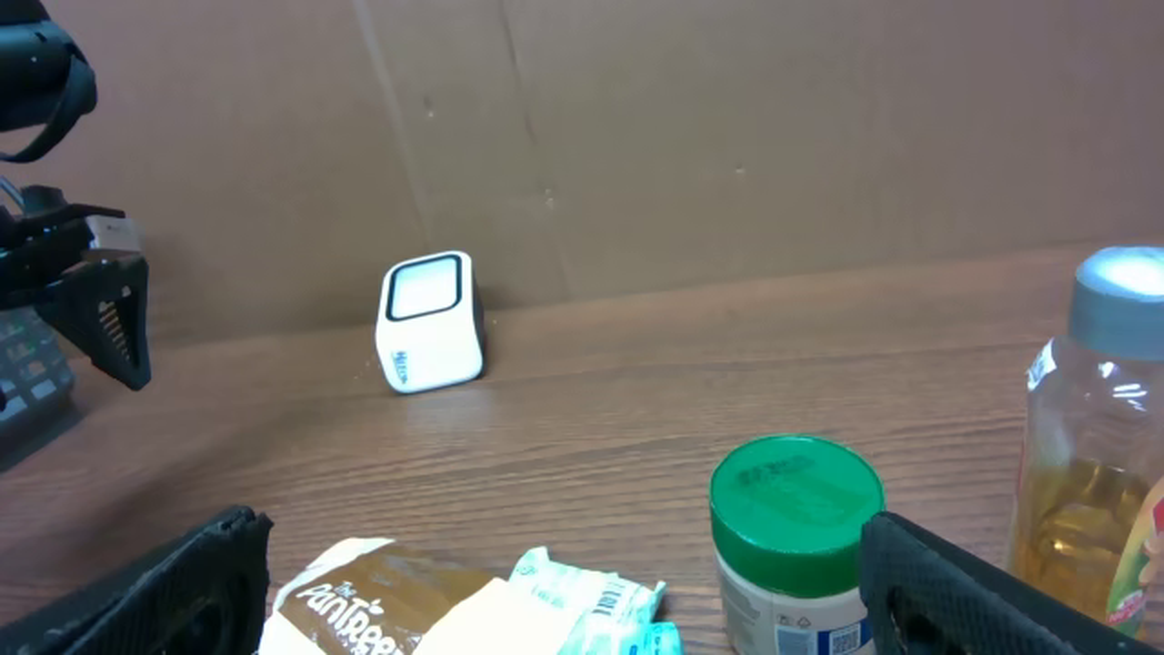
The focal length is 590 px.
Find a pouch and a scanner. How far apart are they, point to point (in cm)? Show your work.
Pouch: pixel (391, 610), depth ≈ 23.9 cm
Scanner: pixel (431, 322), depth ≈ 51.9 cm
Gap across the image ≈ 12.9 cm
Depth gap = 51.9 - 23.9 = 28.0 cm
Distance = √(gap across the image² + depth gap²) = √(12.9² + 28.0²) = 30.8 cm
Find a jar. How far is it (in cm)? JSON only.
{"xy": [793, 544], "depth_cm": 20.2}
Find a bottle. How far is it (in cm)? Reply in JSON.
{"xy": [1101, 453], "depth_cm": 18.5}
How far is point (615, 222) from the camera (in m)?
0.606
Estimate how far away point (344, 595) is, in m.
0.247
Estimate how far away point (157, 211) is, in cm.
71.4
